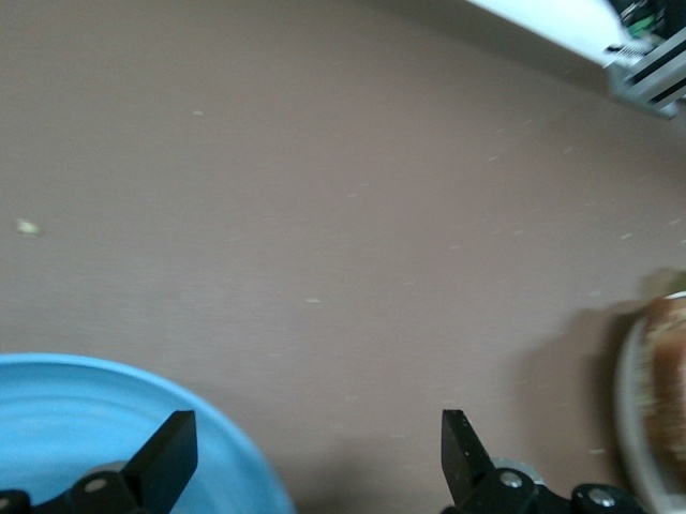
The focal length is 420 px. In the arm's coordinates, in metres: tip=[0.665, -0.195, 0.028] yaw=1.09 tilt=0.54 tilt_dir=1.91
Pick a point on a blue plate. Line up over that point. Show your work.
Blue plate: at (77, 414)
Where the gripper would land: (295, 414)
Gap right in the picture ~ -0.088 m
Gap up in the picture ~ 0.004 m
Picture right, in the arm's axes = (cos(yaw), sin(yaw)) = (cos(1.09), sin(1.09)) = (0.462, 0.887)
Picture up, in the arm's axes = (-sin(yaw), cos(yaw)) = (-0.887, 0.462)
Move = gap right * picture right + gap up * picture up = -0.088 * (0.462, 0.887) + 0.004 * (-0.887, 0.462) = (-0.044, -0.076) m
New position = tip + move = (0.665, -0.195) + (-0.044, -0.076) = (0.621, -0.271) m
Length of the move = sqrt((-0.044)**2 + (-0.076)**2) = 0.088 m
Lined up before moving (within 0.02 m)? 0.088 >= 0.02, so no
